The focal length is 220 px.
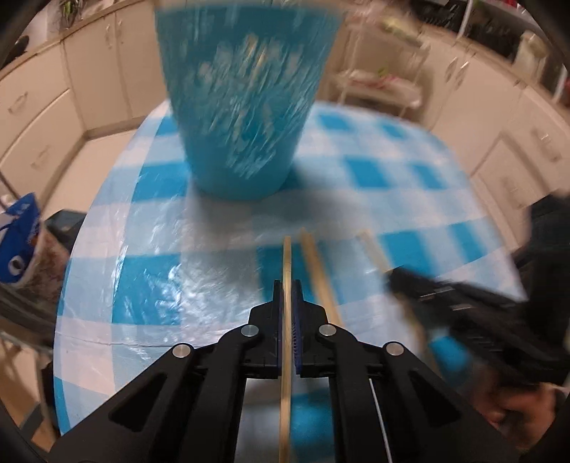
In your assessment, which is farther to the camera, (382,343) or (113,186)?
(113,186)

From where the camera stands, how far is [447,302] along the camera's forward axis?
104 millimetres

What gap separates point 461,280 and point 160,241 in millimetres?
296

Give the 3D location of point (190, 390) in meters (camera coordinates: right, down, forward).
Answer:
(-0.032, 0.055, 0.056)

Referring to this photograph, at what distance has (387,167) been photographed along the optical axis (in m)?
0.258

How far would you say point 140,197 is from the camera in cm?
17.7

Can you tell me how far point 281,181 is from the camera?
197mm

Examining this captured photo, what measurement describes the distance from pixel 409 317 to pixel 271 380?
119 mm

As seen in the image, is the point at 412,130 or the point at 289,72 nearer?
the point at 289,72

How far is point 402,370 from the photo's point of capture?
0.055 meters

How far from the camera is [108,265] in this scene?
13.6 cm

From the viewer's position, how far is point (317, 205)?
0.202m

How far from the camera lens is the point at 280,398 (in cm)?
10.8

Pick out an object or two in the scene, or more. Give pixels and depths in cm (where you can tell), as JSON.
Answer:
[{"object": "blue bag", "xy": [18, 242]}, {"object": "blue cut-out basket", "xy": [246, 103], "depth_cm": 10.7}, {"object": "wooden chopstick", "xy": [287, 256]}]

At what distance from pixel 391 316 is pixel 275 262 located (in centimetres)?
10.3

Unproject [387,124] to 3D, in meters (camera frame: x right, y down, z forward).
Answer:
(0.192, -0.196, 0.336)

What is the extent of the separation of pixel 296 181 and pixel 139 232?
0.156 m

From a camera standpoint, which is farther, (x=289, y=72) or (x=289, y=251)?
(x=289, y=251)
